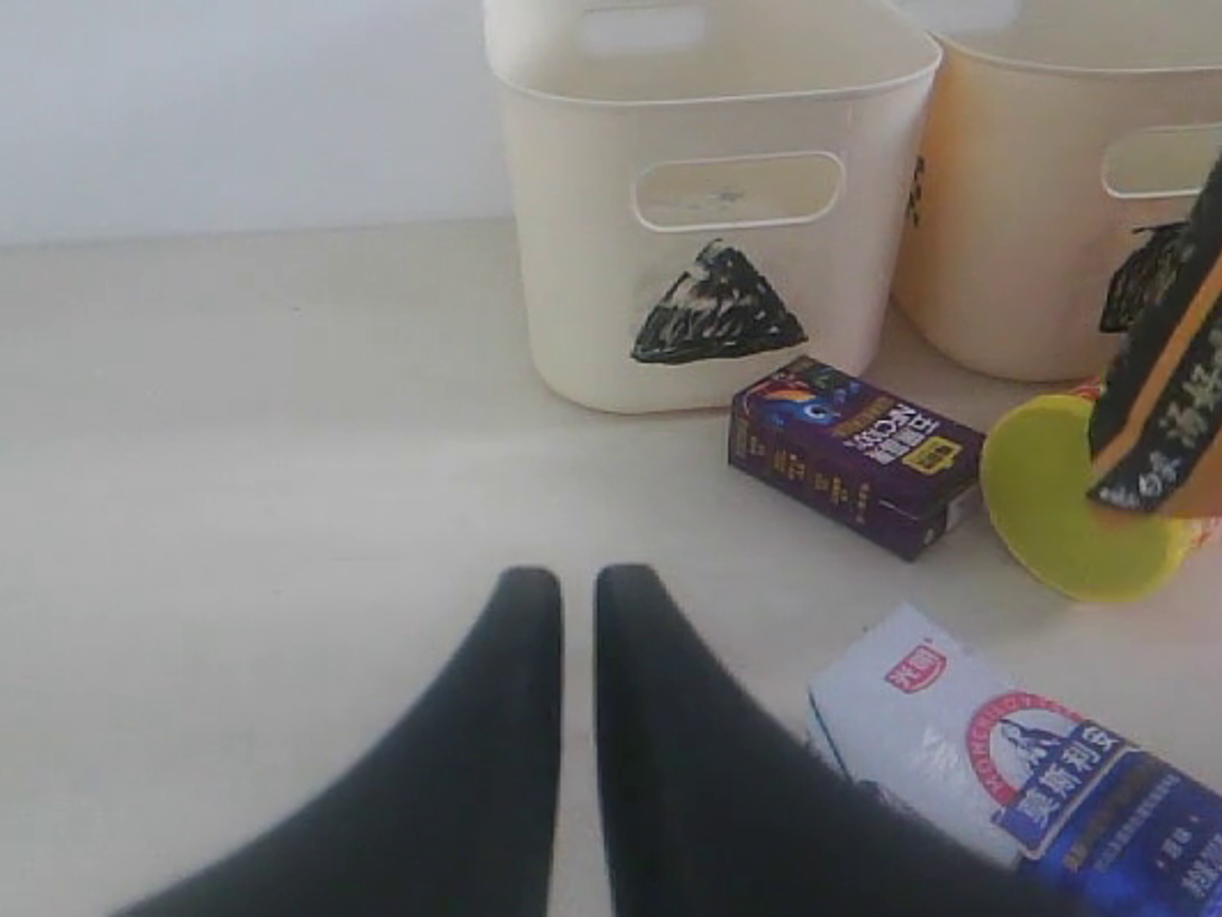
The estimated length of the purple carton at (869, 458) is 93 mm.
From where the picture was taken, the purple carton at (869, 458) is about 399 mm away.
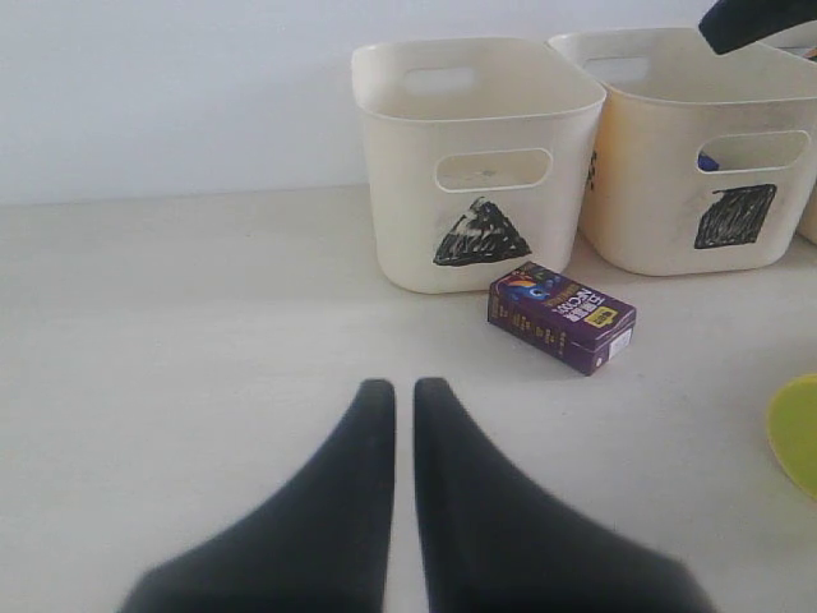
From where the picture was taken, the purple carton is about 399 mm away.
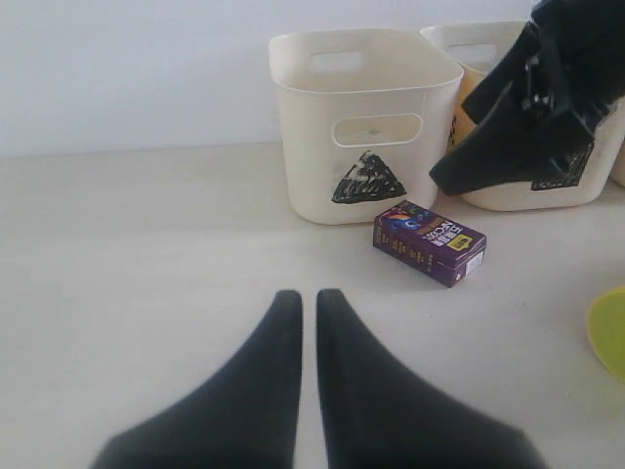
From where the picture was taken, the purple carton is about 397 mm away.
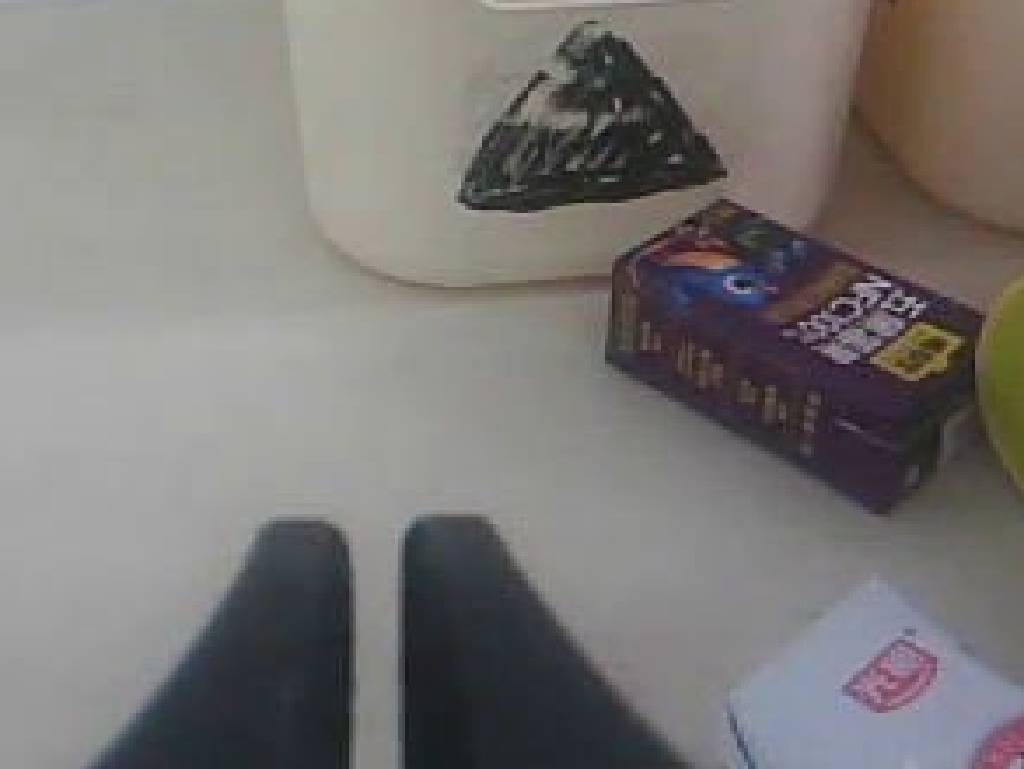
From where the picture was taken, the purple carton is about 399 mm away.
